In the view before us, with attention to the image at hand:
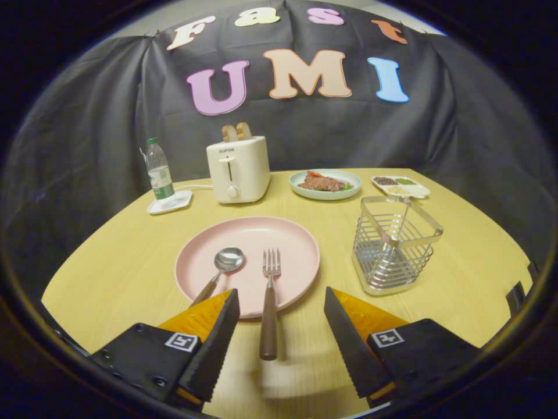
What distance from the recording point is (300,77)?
60.8 cm

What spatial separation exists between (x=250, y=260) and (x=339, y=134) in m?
0.71

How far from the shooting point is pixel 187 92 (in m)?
0.64

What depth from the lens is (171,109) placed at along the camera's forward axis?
67.0 centimetres

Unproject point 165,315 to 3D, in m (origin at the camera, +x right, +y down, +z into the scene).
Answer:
(-0.147, 0.153, 0.173)

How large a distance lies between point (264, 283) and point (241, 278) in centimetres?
3.4

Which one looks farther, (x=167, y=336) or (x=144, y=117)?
(x=144, y=117)

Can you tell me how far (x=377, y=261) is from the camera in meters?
0.17

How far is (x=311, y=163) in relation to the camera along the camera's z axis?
0.80 metres

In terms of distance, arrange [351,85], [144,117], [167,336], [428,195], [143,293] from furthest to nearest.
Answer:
[144,117] → [351,85] → [428,195] → [143,293] → [167,336]

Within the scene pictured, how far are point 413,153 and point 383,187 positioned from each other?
477mm

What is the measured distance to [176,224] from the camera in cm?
40.1

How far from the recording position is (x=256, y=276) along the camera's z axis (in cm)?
24.2

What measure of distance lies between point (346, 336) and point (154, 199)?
71.9 cm

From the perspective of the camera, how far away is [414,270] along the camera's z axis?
165mm

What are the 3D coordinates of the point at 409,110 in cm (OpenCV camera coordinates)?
(59.6, -53.6, 60.5)

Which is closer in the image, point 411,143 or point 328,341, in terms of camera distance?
point 328,341

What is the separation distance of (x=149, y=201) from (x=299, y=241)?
584 mm

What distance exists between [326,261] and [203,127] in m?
0.80

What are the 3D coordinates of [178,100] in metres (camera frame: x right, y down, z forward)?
(-0.468, -0.585, 0.653)

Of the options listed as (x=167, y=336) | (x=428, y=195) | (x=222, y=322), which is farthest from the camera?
(x=428, y=195)

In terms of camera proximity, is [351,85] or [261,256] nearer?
[261,256]

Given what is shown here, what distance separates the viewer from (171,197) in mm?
494
